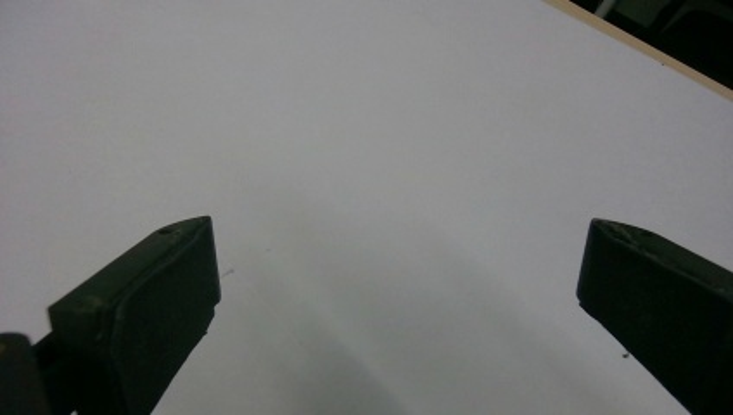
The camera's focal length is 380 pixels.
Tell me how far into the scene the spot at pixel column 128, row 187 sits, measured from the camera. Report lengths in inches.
About 6.6 inches
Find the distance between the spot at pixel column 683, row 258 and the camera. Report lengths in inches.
About 2.7 inches
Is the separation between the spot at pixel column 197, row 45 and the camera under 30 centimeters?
Yes
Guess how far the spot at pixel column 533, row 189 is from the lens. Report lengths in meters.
About 0.211 meters
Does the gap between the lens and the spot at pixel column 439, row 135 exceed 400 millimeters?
No
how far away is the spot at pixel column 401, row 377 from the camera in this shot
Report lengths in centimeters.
About 14.2 centimeters
